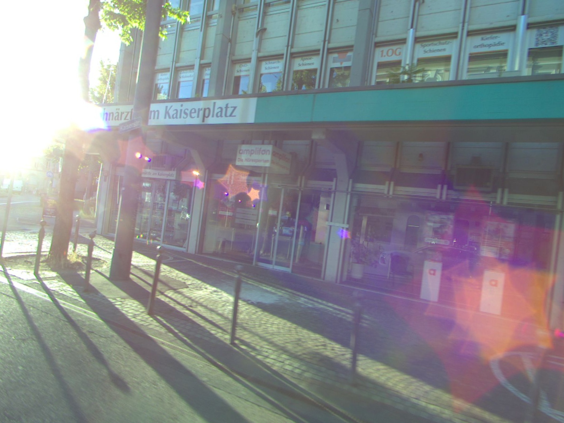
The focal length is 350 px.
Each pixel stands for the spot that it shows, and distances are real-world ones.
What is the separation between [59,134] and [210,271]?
24.8ft

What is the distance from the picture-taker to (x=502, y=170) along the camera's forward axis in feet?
25.1

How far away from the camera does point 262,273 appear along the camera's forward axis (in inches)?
359

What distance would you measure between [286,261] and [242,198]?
2783 millimetres

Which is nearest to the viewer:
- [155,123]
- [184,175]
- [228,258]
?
[155,123]

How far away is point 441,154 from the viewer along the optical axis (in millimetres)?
8430

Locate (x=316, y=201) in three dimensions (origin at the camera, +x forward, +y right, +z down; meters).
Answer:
(16.62, 1.65, -0.43)

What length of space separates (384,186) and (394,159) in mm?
752

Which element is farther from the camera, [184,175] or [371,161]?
[184,175]

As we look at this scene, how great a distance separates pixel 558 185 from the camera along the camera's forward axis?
23.6ft

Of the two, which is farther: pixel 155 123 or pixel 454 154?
pixel 155 123

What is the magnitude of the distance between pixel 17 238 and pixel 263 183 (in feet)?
24.3

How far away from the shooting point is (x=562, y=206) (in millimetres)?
6796

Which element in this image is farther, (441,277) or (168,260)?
(168,260)

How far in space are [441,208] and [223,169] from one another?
8.06m

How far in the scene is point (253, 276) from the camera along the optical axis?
860 cm

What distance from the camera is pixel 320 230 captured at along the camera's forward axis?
9708mm

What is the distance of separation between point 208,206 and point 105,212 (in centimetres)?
500

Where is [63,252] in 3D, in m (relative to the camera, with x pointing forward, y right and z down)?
(7.34, -4.62, 0.85)

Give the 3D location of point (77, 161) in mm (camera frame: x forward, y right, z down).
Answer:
(7366, -4318, -1019)

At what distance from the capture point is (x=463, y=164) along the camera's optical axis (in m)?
8.10

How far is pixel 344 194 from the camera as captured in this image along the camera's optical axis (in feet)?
28.9

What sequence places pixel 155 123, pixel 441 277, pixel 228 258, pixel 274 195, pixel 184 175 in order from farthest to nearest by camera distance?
pixel 274 195 → pixel 184 175 → pixel 228 258 → pixel 155 123 → pixel 441 277
